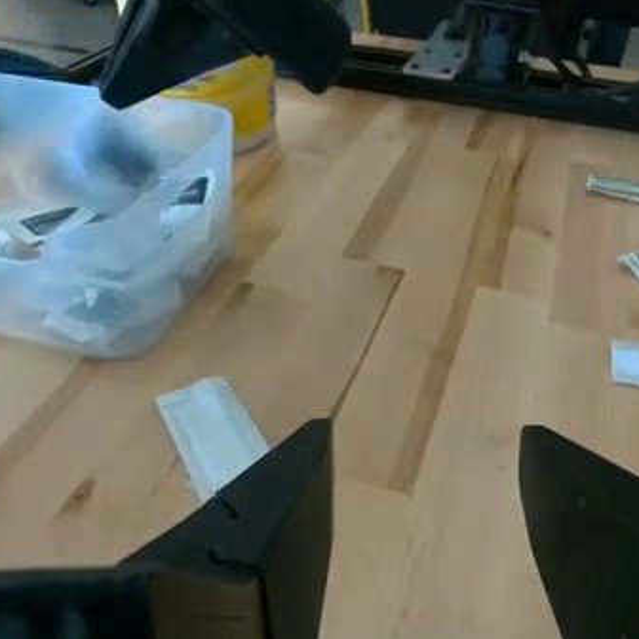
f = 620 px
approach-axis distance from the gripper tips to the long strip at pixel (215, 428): 15.0 centimeters.
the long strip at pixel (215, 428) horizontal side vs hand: Left.
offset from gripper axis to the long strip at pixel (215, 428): Left 8.4 centimeters, down 7.6 centimeters.
